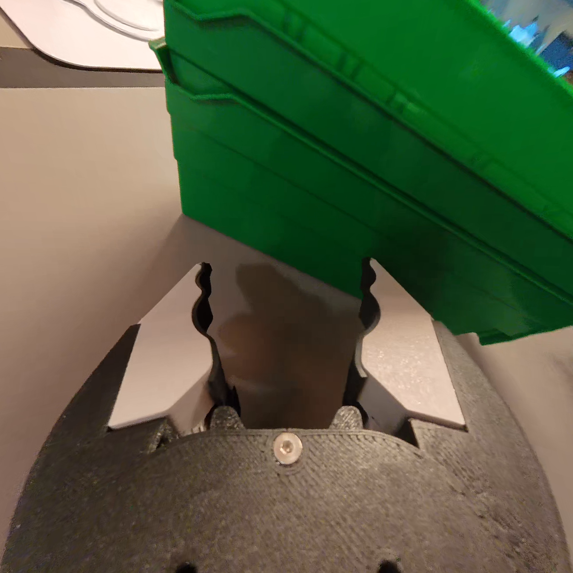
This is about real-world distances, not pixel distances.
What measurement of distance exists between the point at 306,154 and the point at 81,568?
13.9cm

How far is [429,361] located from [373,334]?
0.02m

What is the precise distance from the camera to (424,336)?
0.269 ft

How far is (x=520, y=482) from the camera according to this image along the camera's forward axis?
0.05 meters

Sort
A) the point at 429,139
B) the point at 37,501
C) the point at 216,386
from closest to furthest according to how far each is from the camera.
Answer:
the point at 37,501 → the point at 216,386 → the point at 429,139

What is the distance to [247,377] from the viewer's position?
15.1 cm

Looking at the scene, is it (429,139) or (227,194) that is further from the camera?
(227,194)

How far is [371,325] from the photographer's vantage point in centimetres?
9.9

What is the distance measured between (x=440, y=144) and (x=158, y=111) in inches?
9.80

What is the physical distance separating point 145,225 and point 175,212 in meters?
0.02

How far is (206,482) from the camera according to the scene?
46 mm

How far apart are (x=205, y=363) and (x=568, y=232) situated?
0.17m

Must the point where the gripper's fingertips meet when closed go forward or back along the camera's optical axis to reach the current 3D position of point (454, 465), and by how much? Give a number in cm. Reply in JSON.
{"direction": "back", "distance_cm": 10.1}

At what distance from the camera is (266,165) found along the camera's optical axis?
0.13 meters

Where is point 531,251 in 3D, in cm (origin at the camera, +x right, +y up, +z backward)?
(12.8, 1.8, -12.5)

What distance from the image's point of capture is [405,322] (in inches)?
3.44

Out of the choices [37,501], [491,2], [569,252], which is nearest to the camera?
[37,501]

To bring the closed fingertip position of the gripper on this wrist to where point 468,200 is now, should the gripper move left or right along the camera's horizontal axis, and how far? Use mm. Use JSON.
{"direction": "right", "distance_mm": 84}

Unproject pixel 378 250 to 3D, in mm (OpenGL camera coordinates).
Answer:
(59, 23, -154)

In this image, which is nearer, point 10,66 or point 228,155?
point 228,155

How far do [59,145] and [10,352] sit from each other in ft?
0.48

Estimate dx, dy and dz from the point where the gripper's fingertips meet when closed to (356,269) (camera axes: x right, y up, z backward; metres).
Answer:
(0.052, -0.004, -0.027)

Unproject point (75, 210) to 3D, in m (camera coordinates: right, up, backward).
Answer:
(-0.136, 0.049, -0.155)

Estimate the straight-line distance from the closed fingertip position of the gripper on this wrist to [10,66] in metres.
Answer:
0.26

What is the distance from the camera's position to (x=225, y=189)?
14.9 cm

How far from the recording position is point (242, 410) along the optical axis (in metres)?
0.14

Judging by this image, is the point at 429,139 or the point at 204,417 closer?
the point at 204,417
